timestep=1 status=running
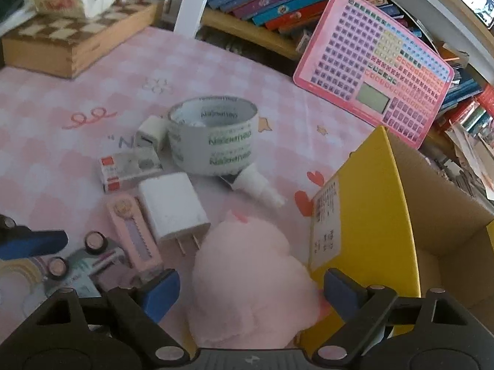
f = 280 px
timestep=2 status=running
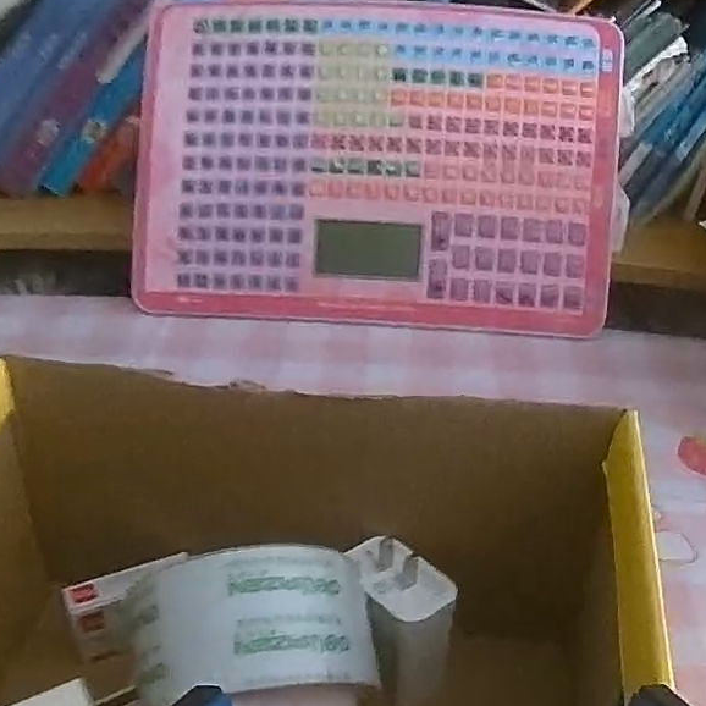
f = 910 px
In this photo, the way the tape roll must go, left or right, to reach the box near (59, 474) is left.
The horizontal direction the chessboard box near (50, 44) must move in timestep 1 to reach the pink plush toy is right.
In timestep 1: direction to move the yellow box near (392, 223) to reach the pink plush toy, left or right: left
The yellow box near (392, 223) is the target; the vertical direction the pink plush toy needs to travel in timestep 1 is up.
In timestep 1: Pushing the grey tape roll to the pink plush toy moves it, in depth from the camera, closer
